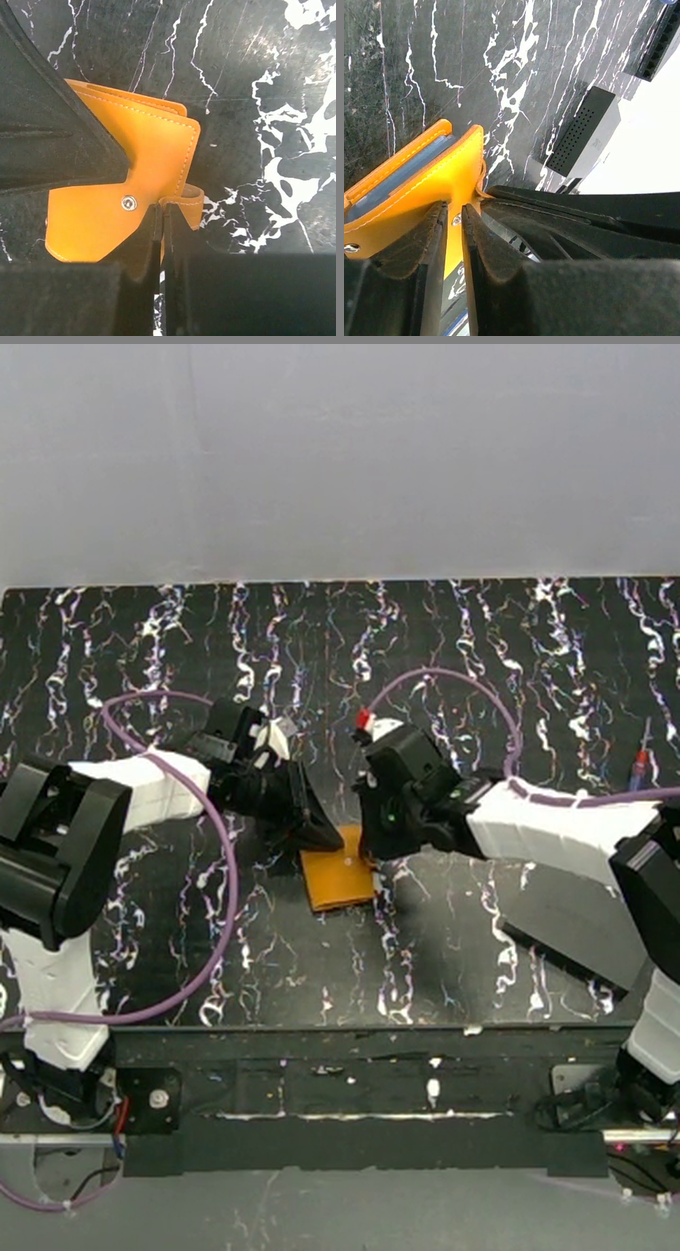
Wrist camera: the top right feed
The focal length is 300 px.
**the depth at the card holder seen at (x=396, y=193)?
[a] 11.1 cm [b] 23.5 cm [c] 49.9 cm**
a

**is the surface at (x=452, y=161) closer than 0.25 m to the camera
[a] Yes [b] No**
a

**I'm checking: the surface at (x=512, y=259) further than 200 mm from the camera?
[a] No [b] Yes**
a

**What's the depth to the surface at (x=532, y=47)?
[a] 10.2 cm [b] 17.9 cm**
b

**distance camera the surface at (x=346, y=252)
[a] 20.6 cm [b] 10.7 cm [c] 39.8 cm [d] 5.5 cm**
b

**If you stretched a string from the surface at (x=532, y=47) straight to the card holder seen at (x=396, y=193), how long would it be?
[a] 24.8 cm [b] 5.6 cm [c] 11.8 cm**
c

